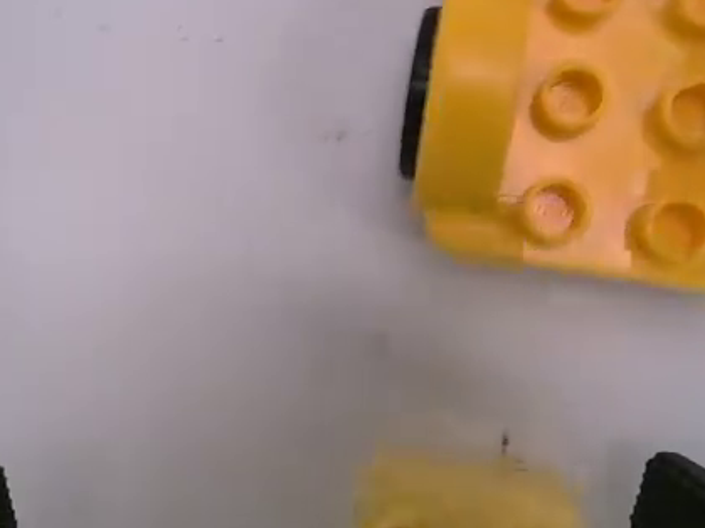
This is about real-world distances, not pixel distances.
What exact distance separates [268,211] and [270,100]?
0.79 inches

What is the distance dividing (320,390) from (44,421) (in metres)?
0.054

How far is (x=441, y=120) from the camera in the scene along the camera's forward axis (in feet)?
0.282

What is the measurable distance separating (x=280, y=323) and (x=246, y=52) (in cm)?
5.0

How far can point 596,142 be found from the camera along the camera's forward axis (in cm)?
9.2

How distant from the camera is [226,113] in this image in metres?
0.119

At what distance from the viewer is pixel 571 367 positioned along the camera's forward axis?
0.112m

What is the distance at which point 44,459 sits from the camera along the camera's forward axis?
12.2 cm

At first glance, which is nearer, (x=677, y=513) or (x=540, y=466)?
(x=677, y=513)

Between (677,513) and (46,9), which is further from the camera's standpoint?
(46,9)

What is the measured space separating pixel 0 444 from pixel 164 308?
0.139ft

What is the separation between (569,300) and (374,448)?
0.138 feet

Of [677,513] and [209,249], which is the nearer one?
[677,513]

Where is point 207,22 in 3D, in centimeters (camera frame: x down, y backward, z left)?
(-4.5, -11.9, 2.7)

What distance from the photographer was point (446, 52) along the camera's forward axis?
0.084m

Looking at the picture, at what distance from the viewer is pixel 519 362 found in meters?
0.113

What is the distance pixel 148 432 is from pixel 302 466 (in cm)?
2.9

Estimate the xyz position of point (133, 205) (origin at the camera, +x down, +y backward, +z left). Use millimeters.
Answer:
(-11, -121, 41)

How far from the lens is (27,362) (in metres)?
0.122

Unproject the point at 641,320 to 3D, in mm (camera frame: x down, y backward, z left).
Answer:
(9, -111, -48)

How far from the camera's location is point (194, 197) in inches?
4.70
